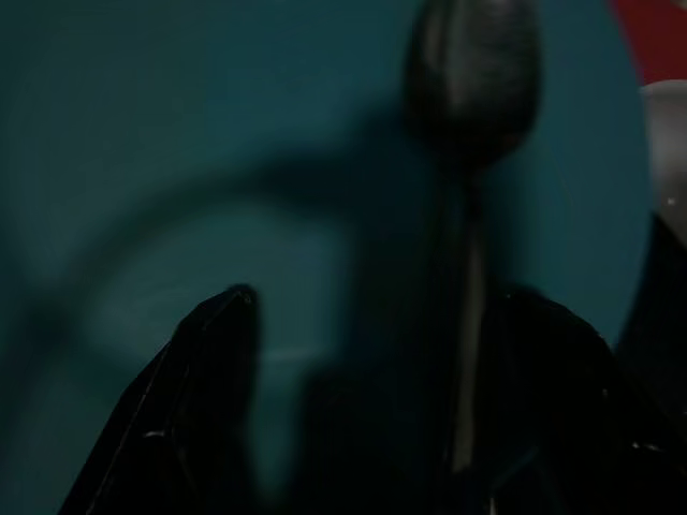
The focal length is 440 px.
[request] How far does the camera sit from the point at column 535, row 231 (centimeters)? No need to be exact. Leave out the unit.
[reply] 10
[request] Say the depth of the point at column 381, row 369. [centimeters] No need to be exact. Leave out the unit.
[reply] 10
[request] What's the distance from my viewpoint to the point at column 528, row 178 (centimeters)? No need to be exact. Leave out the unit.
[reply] 10
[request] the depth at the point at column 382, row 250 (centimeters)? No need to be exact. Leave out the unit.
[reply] 12
